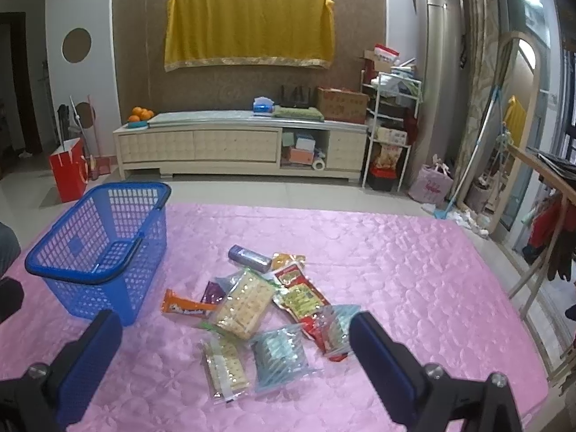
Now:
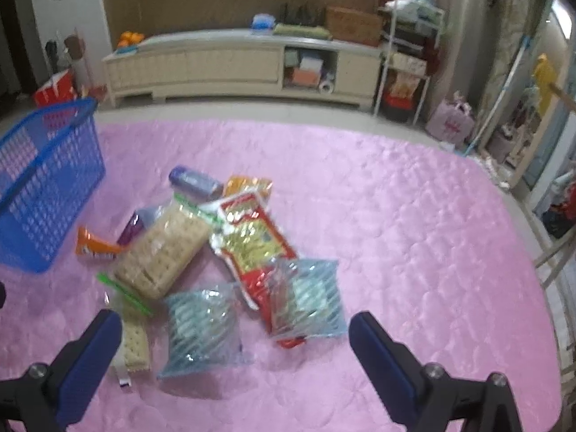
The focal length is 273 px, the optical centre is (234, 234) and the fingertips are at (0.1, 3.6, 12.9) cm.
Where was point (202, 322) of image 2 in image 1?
[286, 348]
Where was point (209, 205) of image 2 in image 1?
[266, 275]
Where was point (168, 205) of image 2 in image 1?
[242, 275]
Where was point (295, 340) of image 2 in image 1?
[341, 356]
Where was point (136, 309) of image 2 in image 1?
[231, 348]
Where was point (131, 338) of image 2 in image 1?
[232, 367]
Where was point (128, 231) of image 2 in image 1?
[208, 293]
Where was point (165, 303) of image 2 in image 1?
[252, 341]
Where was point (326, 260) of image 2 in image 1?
[355, 304]
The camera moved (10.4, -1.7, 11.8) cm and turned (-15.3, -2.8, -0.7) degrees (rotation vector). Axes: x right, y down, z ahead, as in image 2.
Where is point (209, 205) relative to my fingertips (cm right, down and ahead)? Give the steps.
Same point in image 1: (266, 275)
Lens distortion: small
With the camera's turn undone = (266, 275) rotated by (15.3, 2.8, 0.7) degrees = (279, 202)
Parallax in x = 279 - 209 = 70 px
Pixels from centre = 279 - 234 = 45 px
Depth = (focal length * move right - pixels from centre * move ahead) / parallax = (273 * 10.4 - 45 * 11.8) / 70 = (2839.2 - 531) / 70 = 2308.2 / 70 = 33.0 cm
Right of the camera = (x - centre x) * depth / focal length = (209 - 234) * 33.0 / 273 = -3.0 cm
Down from the camera = (y - centre y) * depth / focal length = (205 - 234) * 33.0 / 273 = -3.5 cm
Offset = (right, down, depth) - fingertips = (-3.0, -3.5, 33.0) - (0.1, 3.6, 12.9) = (-3.1, -7.1, 20.1) cm
Between the fingers? no
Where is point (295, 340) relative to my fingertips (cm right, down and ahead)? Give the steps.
Same point in image 1: (341, 356)
Lens distortion: too large to triangulate
Depth by eye ~ 22.3 cm
Right of the camera ~ 5.3 cm
Down from the camera ~ 9.3 cm
Offset = (right, down, depth) - fingertips = (5.3, 9.3, 22.3) - (0.1, 3.6, 12.9) = (5.2, 5.7, 9.4) cm
Between the fingers? no
